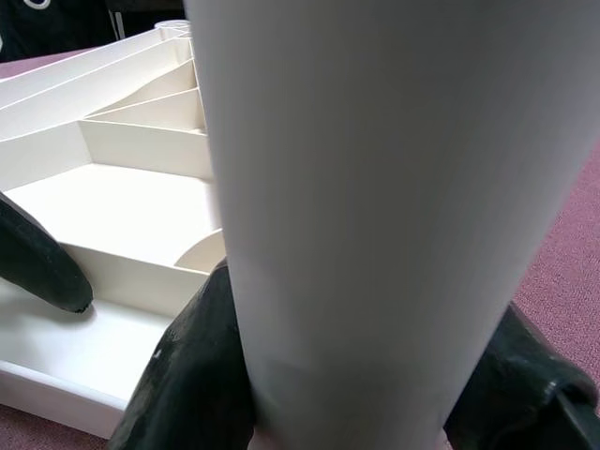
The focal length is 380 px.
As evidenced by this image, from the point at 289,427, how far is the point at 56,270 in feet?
0.458

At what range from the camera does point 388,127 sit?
0.155ft

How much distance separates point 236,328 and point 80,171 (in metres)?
0.252

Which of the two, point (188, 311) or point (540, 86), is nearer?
point (540, 86)

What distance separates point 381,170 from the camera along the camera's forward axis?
0.050m

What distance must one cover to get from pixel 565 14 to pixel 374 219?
0.101ft

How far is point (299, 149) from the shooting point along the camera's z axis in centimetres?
5.1

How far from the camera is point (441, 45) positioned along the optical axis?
0.139ft

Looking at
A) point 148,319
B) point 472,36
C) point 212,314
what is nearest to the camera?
point 472,36

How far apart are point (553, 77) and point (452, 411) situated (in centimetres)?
5.1

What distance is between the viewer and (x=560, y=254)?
0.687 feet

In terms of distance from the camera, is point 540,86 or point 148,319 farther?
point 148,319

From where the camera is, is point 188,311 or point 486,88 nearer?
point 486,88

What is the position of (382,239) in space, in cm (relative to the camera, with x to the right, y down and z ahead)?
(1.2, 0.3, 5.4)

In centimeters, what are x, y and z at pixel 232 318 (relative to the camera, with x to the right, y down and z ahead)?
(-1.1, 1.6, 6.4)

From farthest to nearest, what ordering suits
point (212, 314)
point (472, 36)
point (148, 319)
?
point (148, 319), point (212, 314), point (472, 36)

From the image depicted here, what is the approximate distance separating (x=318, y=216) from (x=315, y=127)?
0.013 meters

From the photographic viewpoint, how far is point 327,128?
49mm

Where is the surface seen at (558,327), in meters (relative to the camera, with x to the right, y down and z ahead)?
(0.115, 0.048, 0.169)

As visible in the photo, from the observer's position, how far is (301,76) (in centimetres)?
4.7

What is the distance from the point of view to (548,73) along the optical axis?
1.73 inches

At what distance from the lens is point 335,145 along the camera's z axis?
49 mm

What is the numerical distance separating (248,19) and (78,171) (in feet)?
0.860
